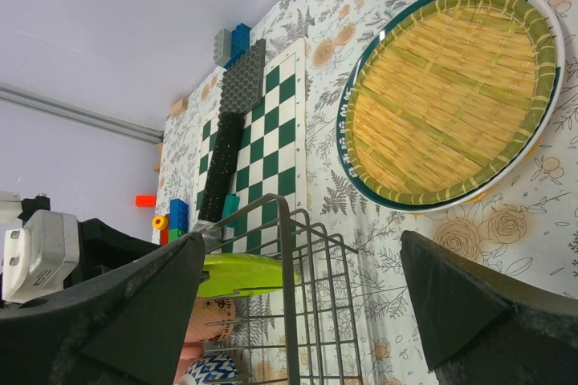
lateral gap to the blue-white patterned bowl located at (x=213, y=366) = left: 4 inches
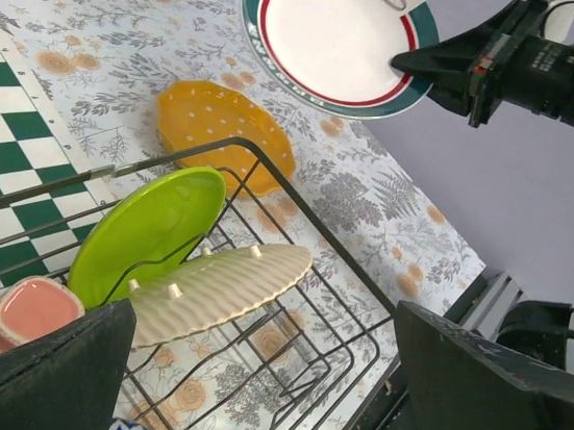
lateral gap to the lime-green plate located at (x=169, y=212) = left: 3 inches
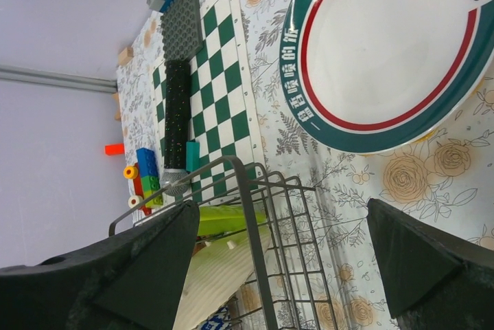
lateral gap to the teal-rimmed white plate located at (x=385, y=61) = right: 4 inches
